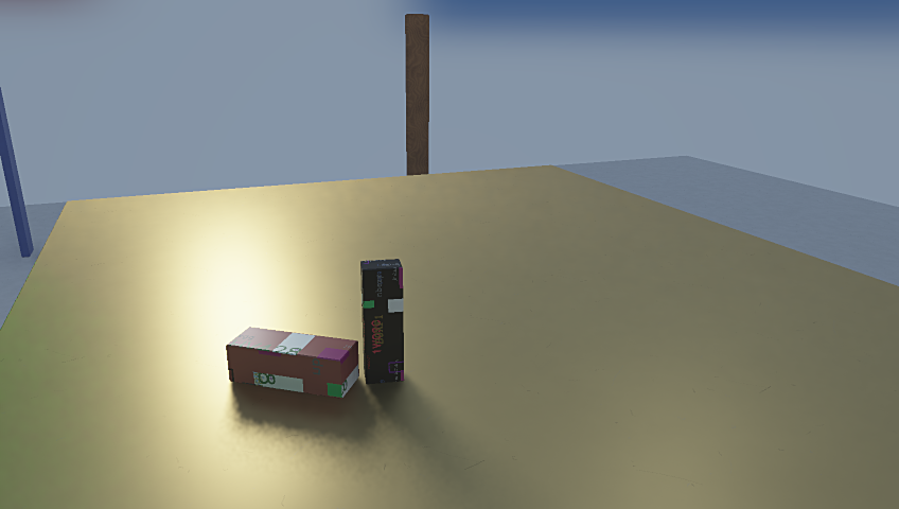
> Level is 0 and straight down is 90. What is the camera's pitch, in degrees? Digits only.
19
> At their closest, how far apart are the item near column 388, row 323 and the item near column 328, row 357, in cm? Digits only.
0.4
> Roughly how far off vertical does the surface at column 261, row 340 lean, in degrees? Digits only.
90
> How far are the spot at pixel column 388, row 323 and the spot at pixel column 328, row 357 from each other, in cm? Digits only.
5.3
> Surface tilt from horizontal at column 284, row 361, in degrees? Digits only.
90
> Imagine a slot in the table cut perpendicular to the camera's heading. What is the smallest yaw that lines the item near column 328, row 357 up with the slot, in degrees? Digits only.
14
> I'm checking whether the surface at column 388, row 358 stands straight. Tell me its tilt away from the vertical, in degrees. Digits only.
0
